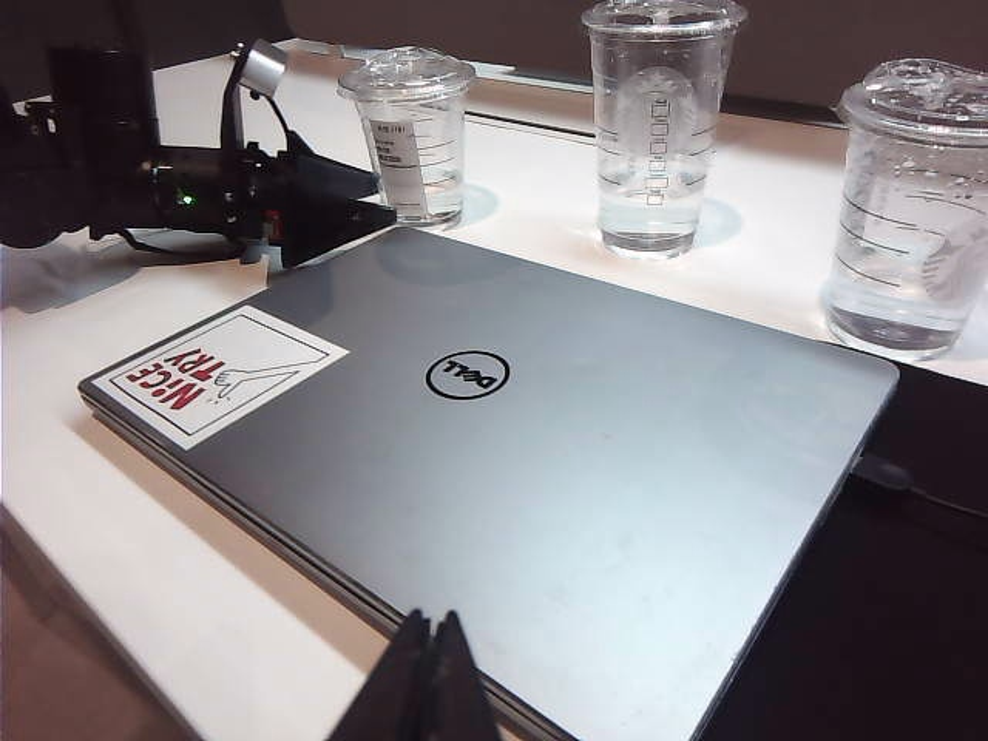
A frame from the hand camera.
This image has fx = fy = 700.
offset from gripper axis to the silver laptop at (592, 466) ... Right by 4.1cm, then down by 9.5cm
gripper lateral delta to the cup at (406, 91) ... Left by 6.2cm
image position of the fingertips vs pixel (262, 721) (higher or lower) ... Higher
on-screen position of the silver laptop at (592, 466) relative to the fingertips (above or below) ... Above
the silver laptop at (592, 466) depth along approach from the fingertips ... 15.3cm
